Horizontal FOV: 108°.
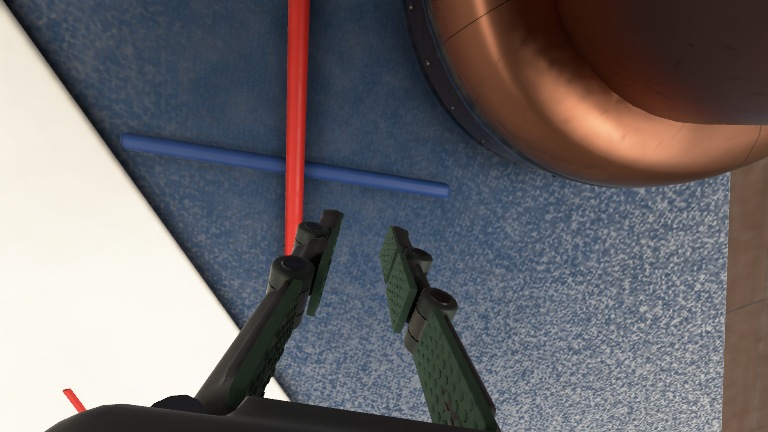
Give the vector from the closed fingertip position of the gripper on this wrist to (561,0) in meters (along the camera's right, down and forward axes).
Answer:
(0.145, -0.180, 0.042)

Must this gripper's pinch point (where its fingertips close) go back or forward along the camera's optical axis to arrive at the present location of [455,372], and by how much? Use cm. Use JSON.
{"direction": "back", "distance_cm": 8.5}

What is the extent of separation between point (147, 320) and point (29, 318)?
0.173 metres

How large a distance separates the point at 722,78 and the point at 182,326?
0.672 m

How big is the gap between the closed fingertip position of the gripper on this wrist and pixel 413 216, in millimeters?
307

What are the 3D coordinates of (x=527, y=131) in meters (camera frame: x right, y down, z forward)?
(0.136, -0.080, 0.269)

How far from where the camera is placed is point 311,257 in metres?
0.120

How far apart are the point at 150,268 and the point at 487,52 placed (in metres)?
0.535

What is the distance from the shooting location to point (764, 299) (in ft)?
1.958

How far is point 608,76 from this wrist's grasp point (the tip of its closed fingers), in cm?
24.1

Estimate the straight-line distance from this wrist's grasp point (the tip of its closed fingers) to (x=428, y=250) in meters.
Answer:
0.337

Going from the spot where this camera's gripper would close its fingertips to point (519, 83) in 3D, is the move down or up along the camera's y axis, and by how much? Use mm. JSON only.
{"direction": "up", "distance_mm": 133}

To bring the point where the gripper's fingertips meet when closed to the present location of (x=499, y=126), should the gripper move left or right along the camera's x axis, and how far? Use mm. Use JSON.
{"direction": "right", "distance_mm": 129}

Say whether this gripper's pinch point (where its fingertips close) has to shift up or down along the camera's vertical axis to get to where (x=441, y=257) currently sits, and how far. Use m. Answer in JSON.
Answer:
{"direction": "down", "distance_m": 0.053}

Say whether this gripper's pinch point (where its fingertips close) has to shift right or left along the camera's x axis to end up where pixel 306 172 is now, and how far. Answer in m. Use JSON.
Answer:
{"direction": "left", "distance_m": 0.102}

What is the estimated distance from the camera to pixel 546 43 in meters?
0.225

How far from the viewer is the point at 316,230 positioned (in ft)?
0.464

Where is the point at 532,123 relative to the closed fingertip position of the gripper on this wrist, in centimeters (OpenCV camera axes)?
(15.0, -10.5, 9.2)

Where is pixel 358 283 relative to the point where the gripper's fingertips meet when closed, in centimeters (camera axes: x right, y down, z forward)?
(-3.2, 10.0, 33.3)

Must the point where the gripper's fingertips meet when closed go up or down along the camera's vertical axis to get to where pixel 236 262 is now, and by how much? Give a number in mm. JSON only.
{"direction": "down", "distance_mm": 58}
